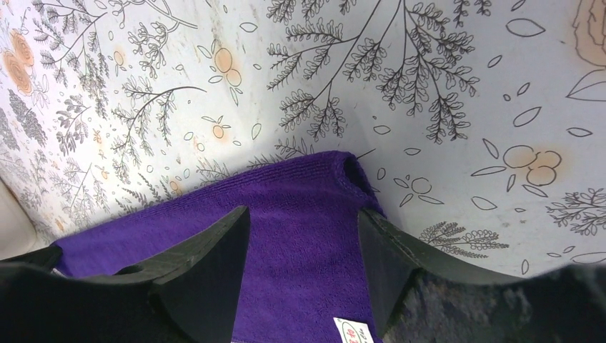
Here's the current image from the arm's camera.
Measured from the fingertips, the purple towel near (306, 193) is 0.02 metres away.
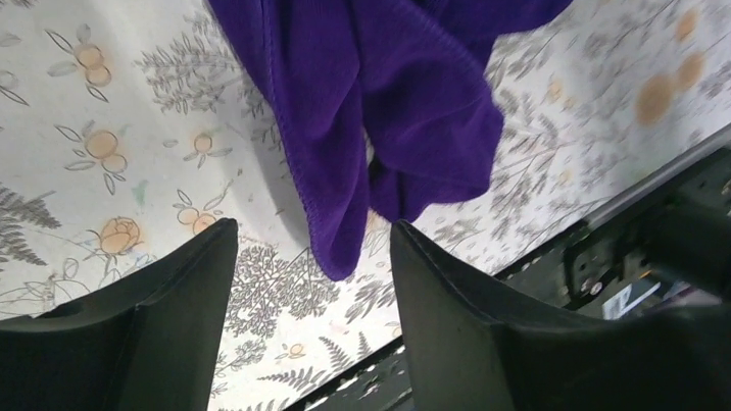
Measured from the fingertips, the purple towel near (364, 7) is 0.08 metres away.
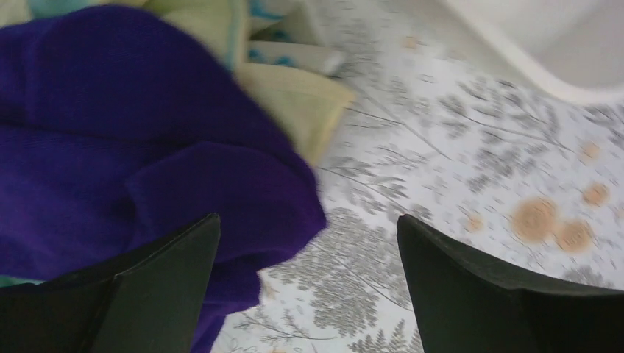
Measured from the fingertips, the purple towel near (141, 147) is 0.10 metres away.
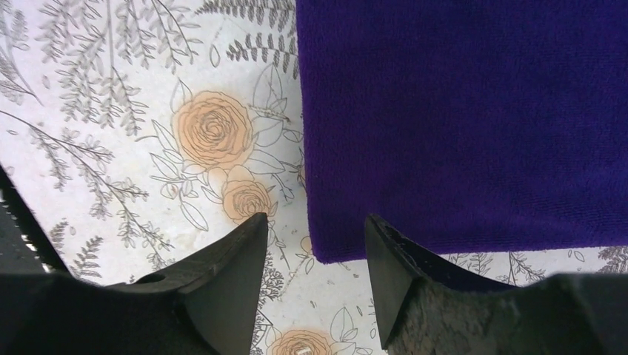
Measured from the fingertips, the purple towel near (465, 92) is 0.09 metres away.
